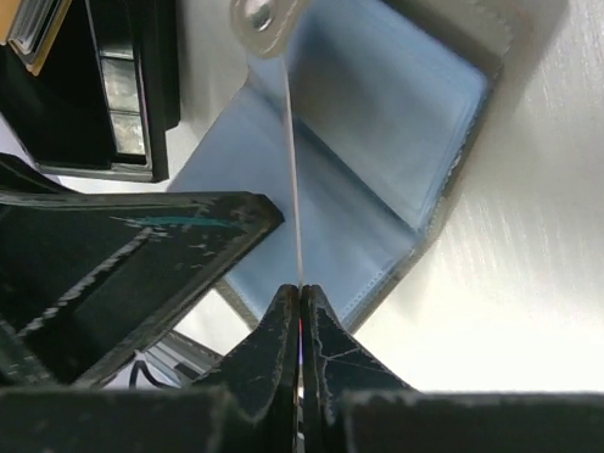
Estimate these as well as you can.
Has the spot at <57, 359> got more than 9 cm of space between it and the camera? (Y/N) Y.
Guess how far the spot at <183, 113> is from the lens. 30 cm.
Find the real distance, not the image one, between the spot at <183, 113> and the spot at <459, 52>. 20 cm.
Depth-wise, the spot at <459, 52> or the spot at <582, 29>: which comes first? The spot at <582, 29>.
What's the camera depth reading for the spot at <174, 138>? 32 cm.
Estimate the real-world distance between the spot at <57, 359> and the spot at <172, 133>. 19 cm.
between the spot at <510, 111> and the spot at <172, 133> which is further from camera The spot at <172, 133>.
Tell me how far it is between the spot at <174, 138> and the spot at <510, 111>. 23 cm.
